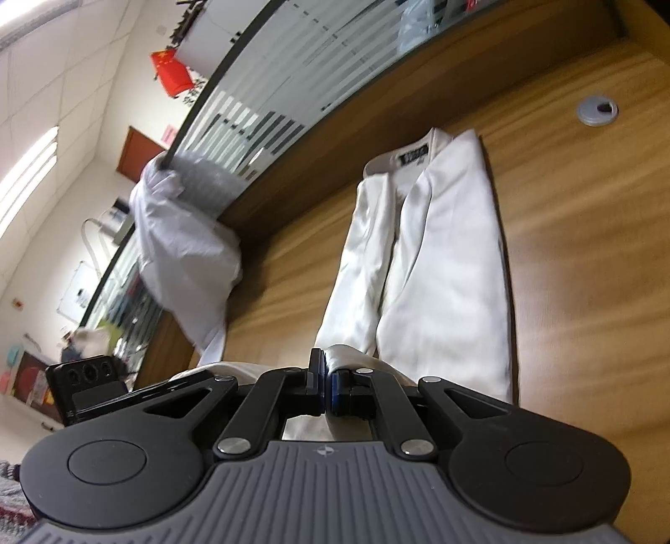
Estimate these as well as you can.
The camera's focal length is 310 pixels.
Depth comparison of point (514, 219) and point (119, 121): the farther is point (119, 121).
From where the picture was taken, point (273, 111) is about 530 millimetres away.
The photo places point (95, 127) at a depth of 3024 millimetres.
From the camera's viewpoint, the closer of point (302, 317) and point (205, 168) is point (302, 317).
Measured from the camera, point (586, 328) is 171 millimetres away.
